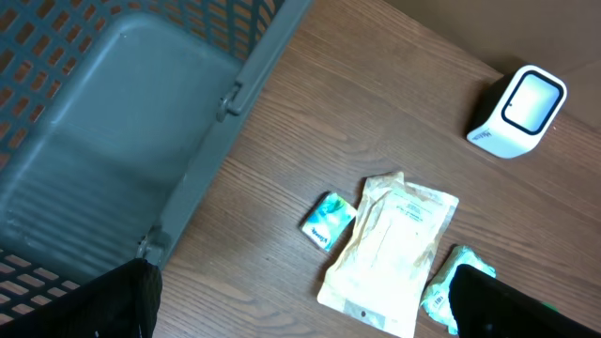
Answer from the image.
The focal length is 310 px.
Of the white barcode scanner and the small teal packet, the narrower object in reality is the small teal packet.
If the beige pouch were picked up and set down at the white barcode scanner, it would have traveled across the image to the right.
If the small teal packet were picked up and set down at the white barcode scanner, it would have traveled across the image to the right.
Toward the beige pouch, the white barcode scanner must move in the image in this vertical direction: down.
